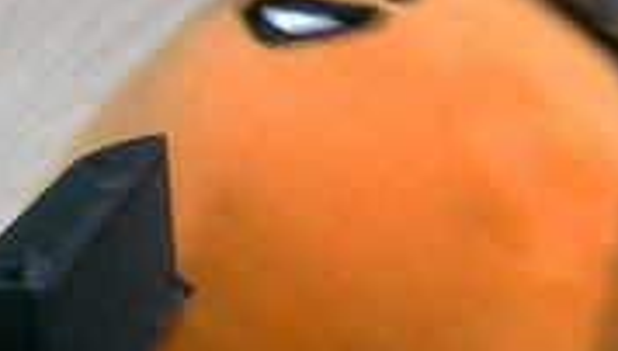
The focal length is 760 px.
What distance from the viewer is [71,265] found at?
6.8cm

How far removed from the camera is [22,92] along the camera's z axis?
0.261m

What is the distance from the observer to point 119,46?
27.3 centimetres

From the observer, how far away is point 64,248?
0.070 m

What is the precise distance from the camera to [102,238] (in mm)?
74

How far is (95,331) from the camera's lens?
0.241 ft

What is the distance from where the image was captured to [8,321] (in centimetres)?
6.5
